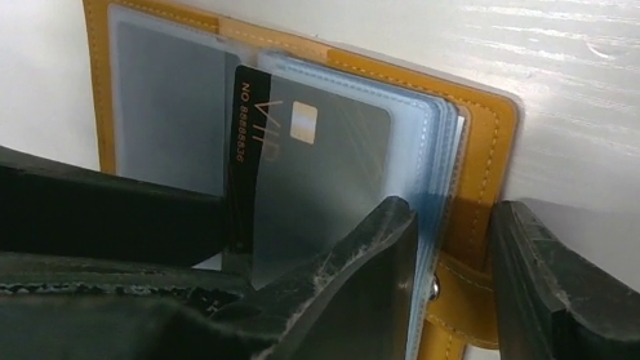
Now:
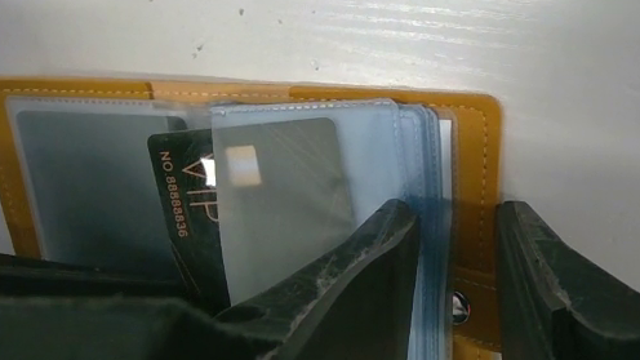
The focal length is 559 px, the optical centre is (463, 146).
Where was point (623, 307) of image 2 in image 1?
on the gripper
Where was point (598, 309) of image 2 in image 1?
on the gripper
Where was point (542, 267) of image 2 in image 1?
on the gripper
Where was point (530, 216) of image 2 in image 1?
on the gripper
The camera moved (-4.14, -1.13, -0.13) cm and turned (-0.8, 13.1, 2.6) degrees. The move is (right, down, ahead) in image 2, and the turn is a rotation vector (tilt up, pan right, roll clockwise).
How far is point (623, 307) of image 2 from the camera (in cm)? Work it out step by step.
Match in image 1: it moves with the camera, so can't triangulate
Depth ~ 7.7 cm
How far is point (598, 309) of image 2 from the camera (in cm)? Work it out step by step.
Match in image 1: it moves with the camera, so can't triangulate
Depth ~ 7.6 cm
